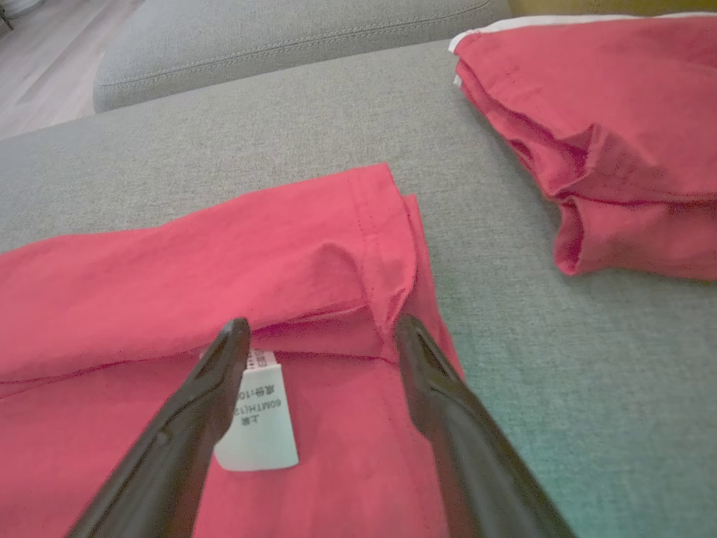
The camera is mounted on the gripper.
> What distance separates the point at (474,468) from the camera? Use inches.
2.5 inches
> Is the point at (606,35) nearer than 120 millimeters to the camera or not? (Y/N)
N
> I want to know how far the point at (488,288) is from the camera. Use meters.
0.148 meters
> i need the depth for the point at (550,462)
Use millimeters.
112 millimeters
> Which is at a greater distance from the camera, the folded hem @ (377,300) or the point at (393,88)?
the point at (393,88)
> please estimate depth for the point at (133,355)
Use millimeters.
123 millimeters
